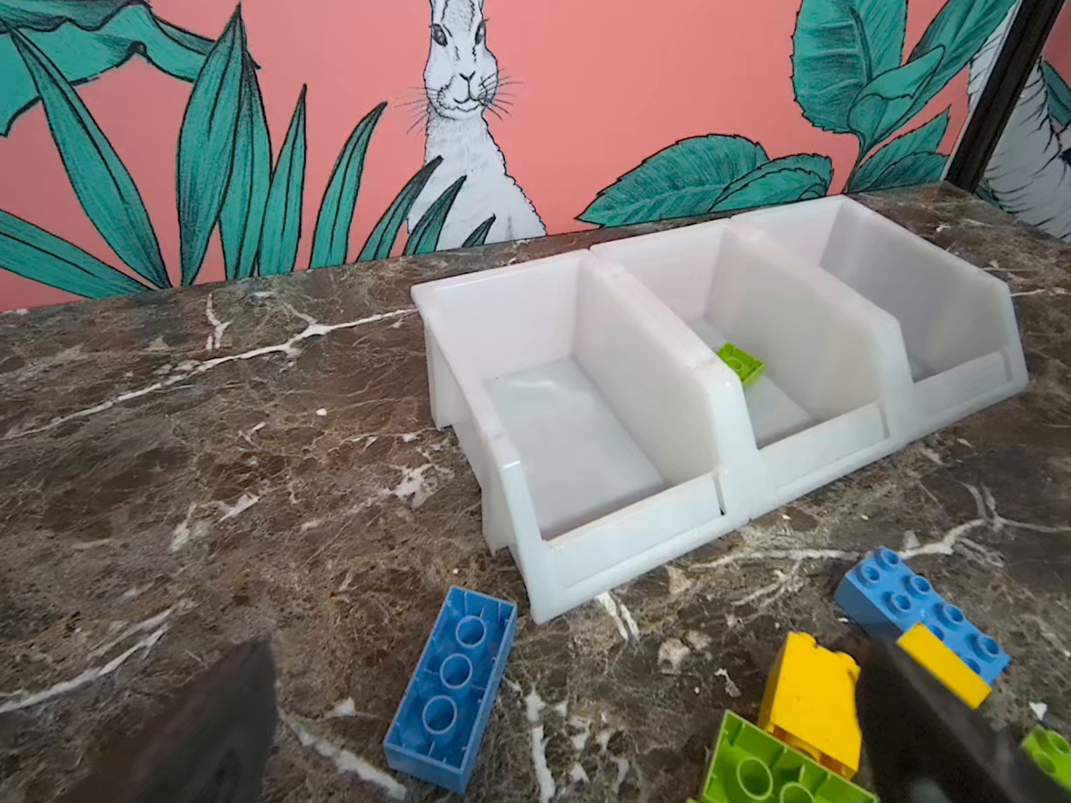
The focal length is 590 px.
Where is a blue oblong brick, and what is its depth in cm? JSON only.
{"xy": [454, 687], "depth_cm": 23.5}
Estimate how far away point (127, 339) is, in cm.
42.0
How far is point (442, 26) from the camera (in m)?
0.481
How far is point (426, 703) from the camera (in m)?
0.230
